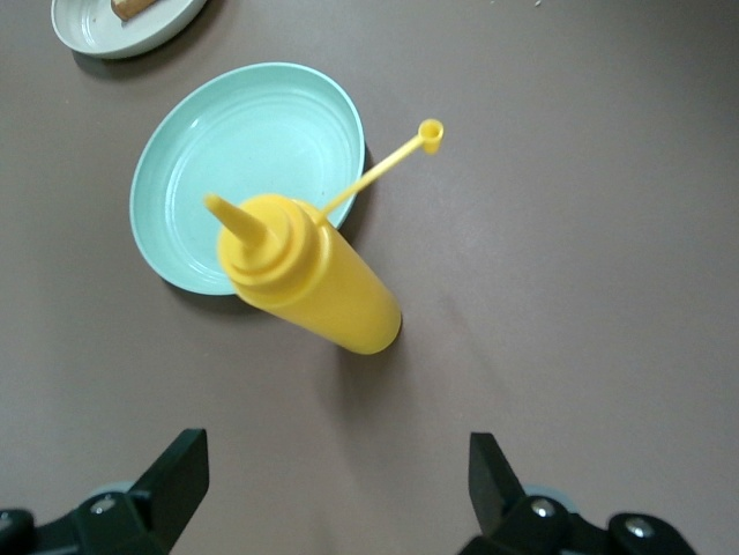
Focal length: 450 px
Nearer to the end effector: the yellow squeeze bottle or the plate seen at (x=268, y=127)?
Answer:
the yellow squeeze bottle
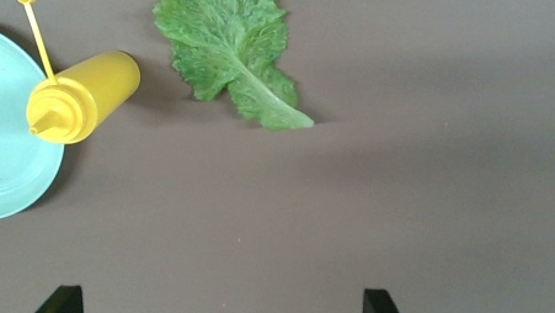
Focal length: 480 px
Nearer to the end effector: the leaf or the yellow squeeze bottle?
Answer:
the yellow squeeze bottle
